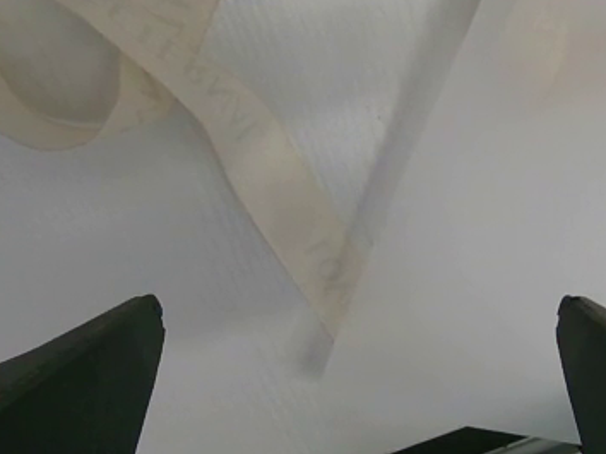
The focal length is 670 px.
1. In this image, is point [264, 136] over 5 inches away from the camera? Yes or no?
Yes
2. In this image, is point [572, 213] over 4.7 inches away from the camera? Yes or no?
Yes
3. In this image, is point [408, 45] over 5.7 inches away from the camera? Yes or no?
Yes
